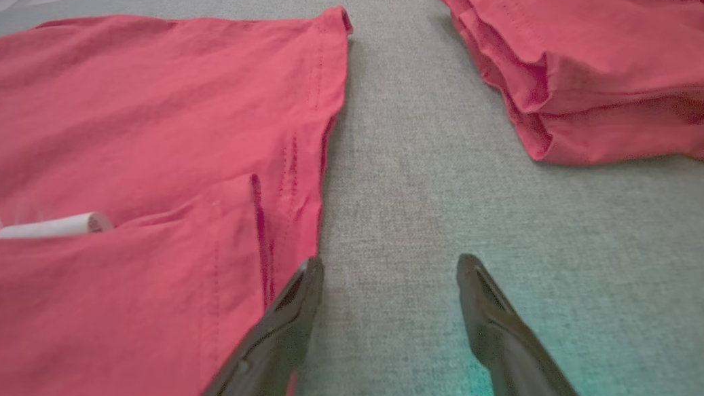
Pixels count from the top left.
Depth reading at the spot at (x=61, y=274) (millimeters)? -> roughly 104 mm
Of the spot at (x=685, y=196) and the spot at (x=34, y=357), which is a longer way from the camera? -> the spot at (x=685, y=196)
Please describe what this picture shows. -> The picture shows folded red fabric at the left and upper right of a grey, textured surface, with a white object partly visible at the left edge and two dark gripper fingers at the bottom.
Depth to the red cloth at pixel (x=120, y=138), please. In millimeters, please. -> roughly 153 mm
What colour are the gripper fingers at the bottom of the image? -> The gripper fingers are dark grey.
